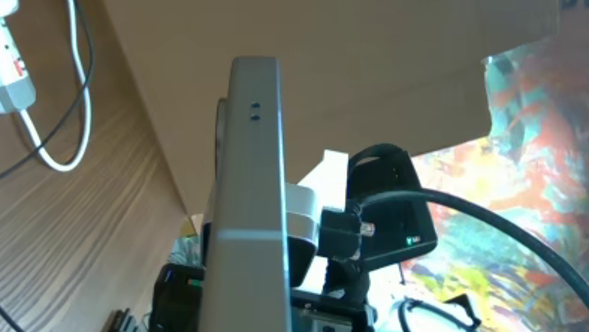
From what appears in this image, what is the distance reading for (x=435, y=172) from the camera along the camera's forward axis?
2.66 m

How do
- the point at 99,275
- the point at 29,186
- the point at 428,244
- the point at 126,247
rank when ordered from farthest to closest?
the point at 126,247 → the point at 99,275 → the point at 29,186 → the point at 428,244

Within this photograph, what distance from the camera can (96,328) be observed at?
0.62 metres

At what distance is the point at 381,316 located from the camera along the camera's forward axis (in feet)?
1.22

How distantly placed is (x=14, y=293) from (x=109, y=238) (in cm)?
22.3

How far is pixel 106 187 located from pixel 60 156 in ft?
0.39

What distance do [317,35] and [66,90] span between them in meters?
0.47

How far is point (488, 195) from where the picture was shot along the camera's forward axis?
2.70 m

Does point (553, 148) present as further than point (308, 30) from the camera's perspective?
Yes

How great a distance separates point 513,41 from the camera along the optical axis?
3.081ft

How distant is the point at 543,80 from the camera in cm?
248.0

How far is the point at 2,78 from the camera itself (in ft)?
1.68

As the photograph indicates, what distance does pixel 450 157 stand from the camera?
8.643ft

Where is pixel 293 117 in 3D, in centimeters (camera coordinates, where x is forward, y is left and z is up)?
(98.3, 0.4, 9.8)

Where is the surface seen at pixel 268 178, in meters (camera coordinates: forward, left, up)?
(0.091, 0.005, -0.002)

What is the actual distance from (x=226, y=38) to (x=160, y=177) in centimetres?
30.5

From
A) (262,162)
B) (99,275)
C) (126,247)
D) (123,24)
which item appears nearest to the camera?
(262,162)

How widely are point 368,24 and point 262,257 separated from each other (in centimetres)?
89.3

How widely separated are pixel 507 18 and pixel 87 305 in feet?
2.82

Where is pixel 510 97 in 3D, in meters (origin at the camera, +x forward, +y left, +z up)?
(2.512, -1.072, 0.341)

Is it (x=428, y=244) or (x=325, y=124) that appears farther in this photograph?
(x=325, y=124)

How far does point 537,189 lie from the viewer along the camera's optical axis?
2.68 m

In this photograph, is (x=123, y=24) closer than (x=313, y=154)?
Yes
